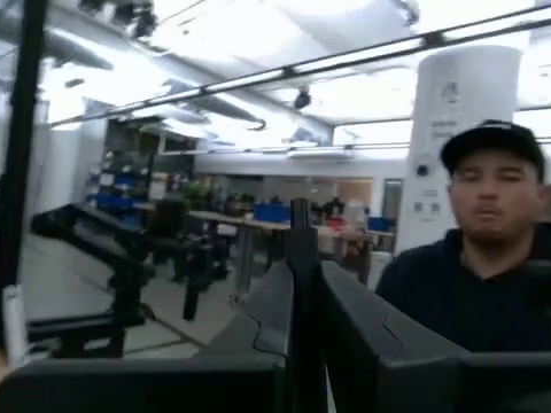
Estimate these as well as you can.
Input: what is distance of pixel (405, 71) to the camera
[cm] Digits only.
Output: 448.1
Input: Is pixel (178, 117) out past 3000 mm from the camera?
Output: Yes.
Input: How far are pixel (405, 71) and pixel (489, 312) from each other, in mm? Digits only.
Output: 4367
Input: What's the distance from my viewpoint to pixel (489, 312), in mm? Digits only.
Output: 679
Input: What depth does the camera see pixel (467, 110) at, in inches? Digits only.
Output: 83.8
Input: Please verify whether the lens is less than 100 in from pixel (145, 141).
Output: No.
